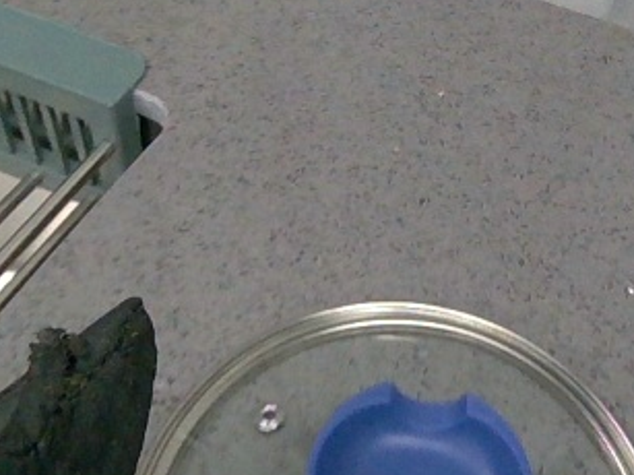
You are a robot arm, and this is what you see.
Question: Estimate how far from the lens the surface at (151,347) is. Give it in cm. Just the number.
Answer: 10.2

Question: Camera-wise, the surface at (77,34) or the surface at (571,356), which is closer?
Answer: surface at (571,356)

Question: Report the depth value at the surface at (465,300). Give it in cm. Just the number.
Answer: 32.9

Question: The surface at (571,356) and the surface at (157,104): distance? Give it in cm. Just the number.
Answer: 22.2

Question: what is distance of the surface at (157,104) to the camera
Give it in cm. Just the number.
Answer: 39.9

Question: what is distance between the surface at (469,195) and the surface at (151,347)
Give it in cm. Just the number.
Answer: 28.0

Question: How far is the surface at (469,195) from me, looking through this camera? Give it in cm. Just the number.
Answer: 36.6

